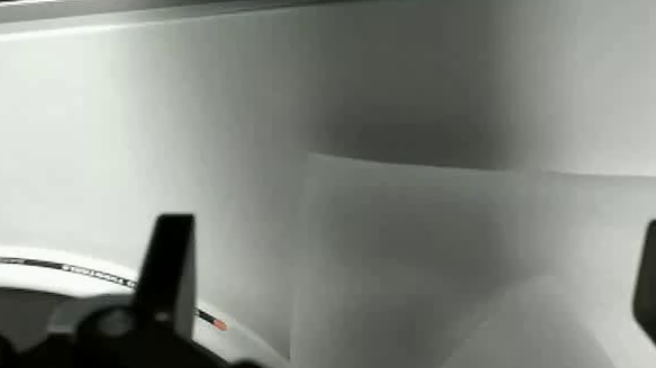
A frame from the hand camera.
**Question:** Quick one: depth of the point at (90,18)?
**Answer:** 43.0 centimetres

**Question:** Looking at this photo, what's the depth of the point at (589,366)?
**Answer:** 49.4 centimetres

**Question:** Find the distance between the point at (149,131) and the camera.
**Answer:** 44.3 centimetres

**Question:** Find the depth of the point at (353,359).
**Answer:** 49.4 centimetres

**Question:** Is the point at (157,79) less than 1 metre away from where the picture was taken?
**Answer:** Yep

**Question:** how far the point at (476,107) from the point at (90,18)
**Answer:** 21.2 centimetres

